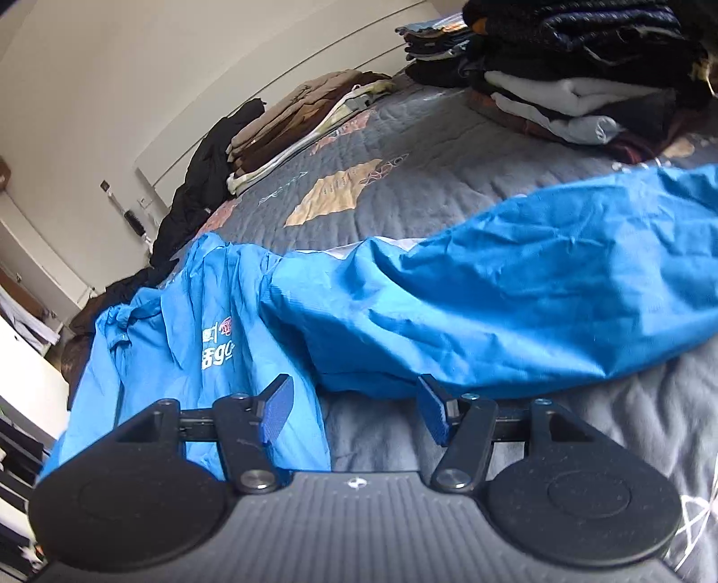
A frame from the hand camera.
Along the camera's viewing axis, point column 562, row 78 is 26.6 cm out.
Along the camera's viewing axis, point column 181, row 124 is 135.3 cm out.
In the real scene, point column 562, row 78 and point column 464, row 473 are separated by 42.1 cm, point to point.
In the real scene, point column 452, row 90 and point column 181, row 124 are separated by 134.2 cm, point to point.
In terms of distance to the camera, between point column 608, row 306 and point column 449, row 79 the larger belongs to point column 449, row 79.
In this image, the depth of point column 452, row 90 is roughly 72.3 cm.
Point column 608, row 306 and point column 449, row 79 are 85.1 cm apart.
The range from the camera to point column 441, row 138 is 52.7 cm.
